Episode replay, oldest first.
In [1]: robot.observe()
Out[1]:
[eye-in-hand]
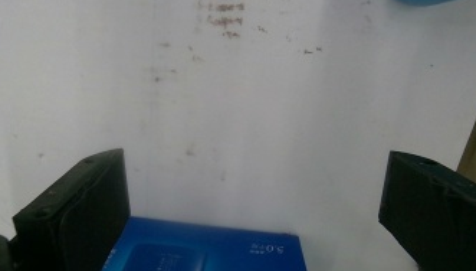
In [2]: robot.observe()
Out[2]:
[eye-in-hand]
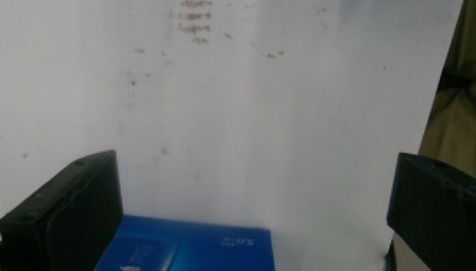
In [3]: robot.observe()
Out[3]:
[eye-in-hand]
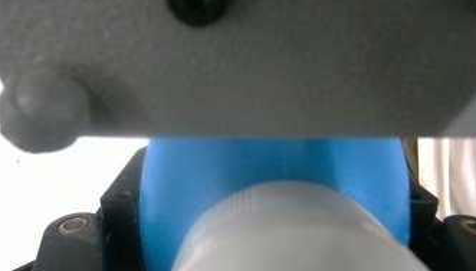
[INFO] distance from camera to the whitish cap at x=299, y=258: 2.1 inches.
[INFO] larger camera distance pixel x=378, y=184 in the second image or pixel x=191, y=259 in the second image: Pixel x=378, y=184 in the second image.
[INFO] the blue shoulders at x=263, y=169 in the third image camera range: 2.9 inches.
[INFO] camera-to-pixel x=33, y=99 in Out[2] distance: 12.3 inches.
